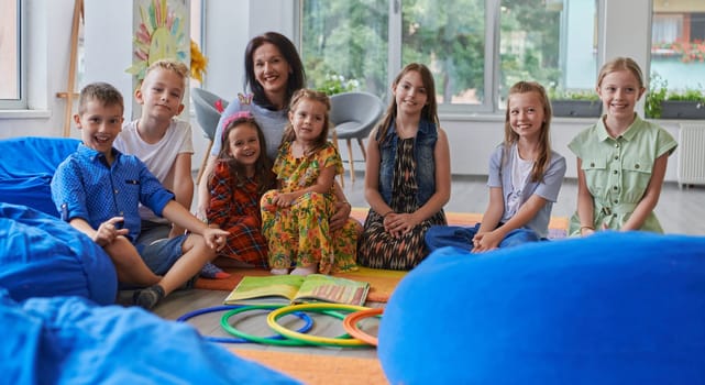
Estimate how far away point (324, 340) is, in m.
2.324
